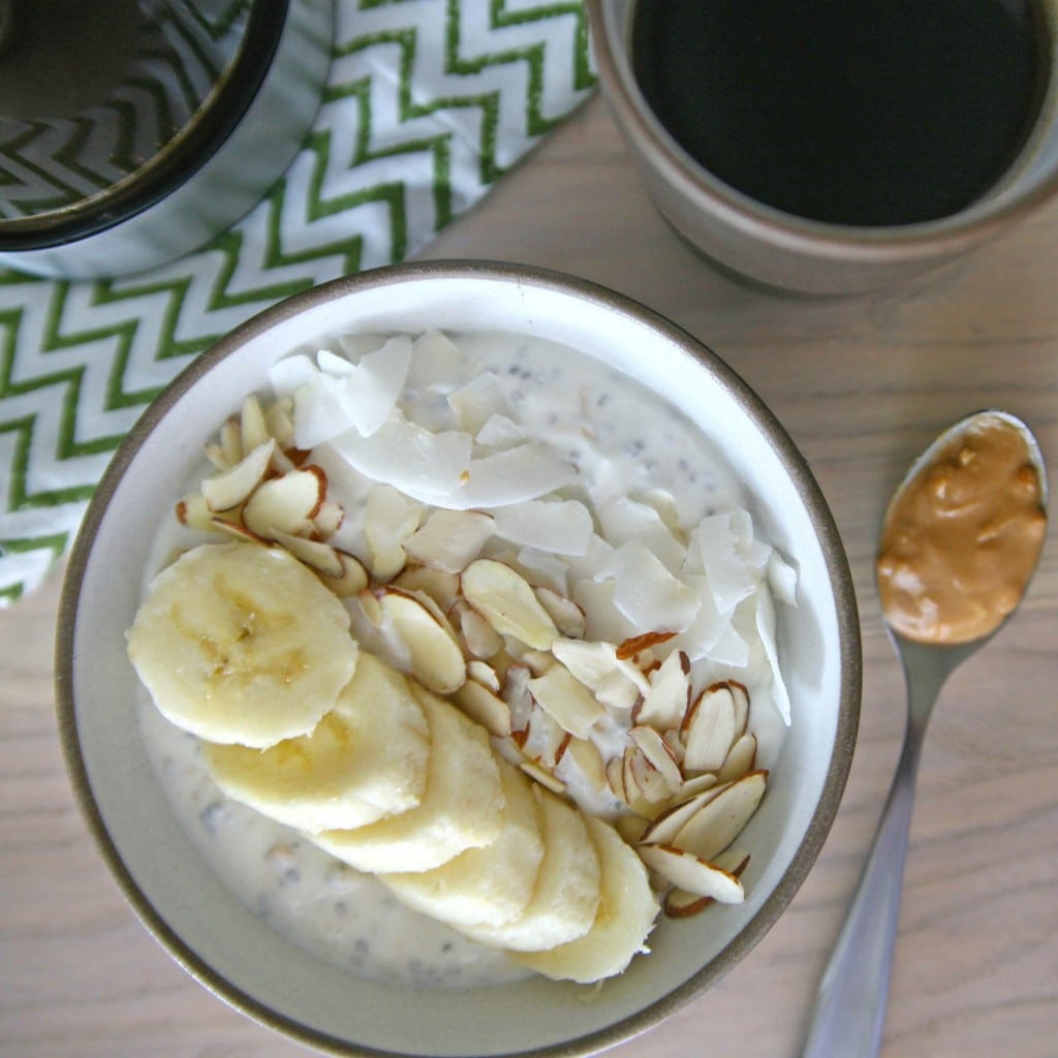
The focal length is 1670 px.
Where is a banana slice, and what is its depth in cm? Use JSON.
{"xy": [243, 645], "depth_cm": 25.8}
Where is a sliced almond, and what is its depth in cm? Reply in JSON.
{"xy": [692, 873], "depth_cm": 26.4}
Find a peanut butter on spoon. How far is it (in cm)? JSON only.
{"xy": [963, 534], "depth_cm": 28.1}
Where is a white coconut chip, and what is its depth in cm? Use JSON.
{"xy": [410, 459], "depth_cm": 27.0}
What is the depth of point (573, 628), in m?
0.27
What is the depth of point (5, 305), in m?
0.29
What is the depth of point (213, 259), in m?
0.29
